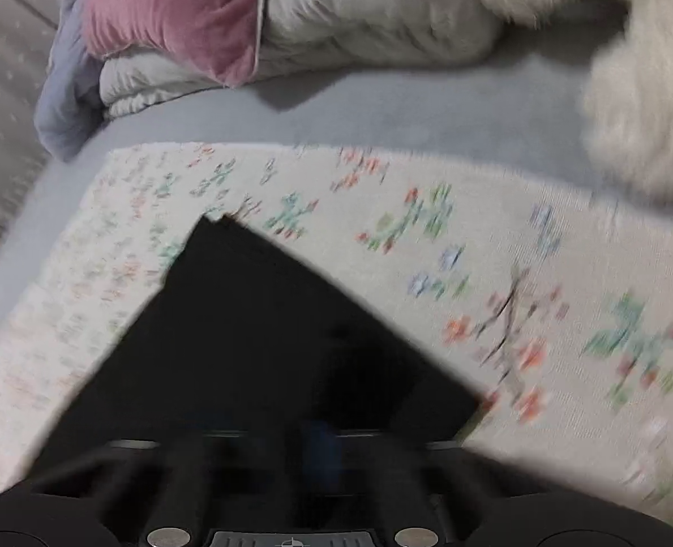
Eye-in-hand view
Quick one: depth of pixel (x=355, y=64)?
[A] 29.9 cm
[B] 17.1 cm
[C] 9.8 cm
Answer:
[A] 29.9 cm
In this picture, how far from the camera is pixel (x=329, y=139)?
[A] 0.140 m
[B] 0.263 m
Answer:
[B] 0.263 m
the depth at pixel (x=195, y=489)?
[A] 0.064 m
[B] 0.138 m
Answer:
[A] 0.064 m
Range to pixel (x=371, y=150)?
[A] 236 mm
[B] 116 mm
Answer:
[A] 236 mm
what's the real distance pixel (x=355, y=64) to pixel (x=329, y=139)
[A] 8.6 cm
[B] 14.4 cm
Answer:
[A] 8.6 cm
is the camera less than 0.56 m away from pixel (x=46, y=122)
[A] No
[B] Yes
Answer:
[A] No
